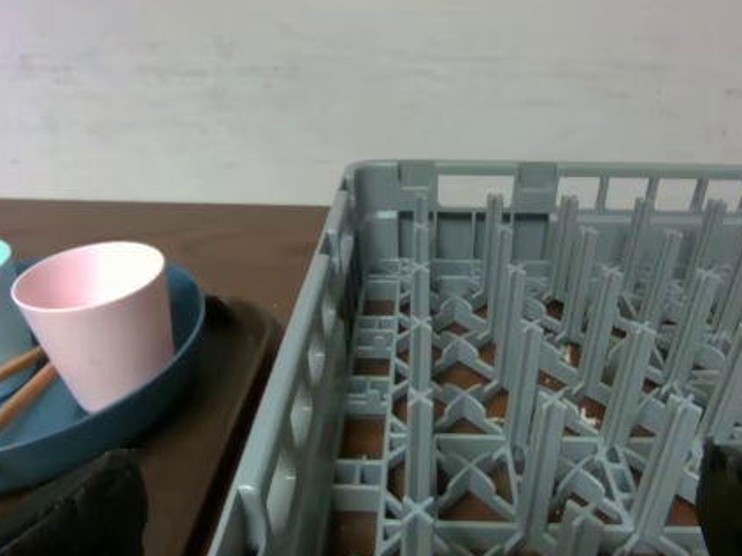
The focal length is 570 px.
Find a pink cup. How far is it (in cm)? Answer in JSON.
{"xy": [111, 274], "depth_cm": 33.4}
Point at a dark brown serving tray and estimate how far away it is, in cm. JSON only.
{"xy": [190, 448], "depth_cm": 31.3}
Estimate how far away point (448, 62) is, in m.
0.533
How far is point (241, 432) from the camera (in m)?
0.327
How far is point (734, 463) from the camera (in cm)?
8.6
